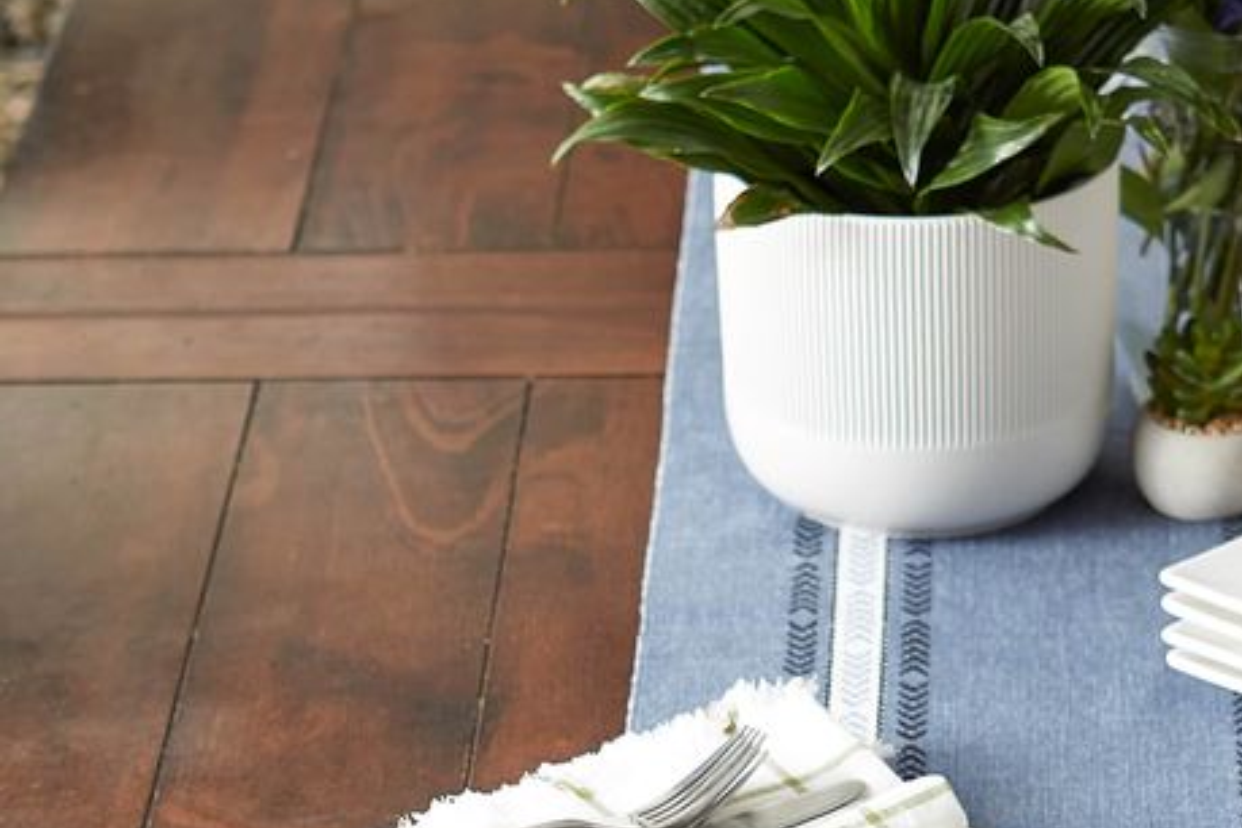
what is distance of the white ceramic planter at [921, 361] to the camera
Give it in cm. Roughly is fine. Don't use digits. Two hundred two centimetres
How wide does the white ceramic planter at [921, 361] measure in cm? Roughly is fine. Don't use digits. Fifteen centimetres
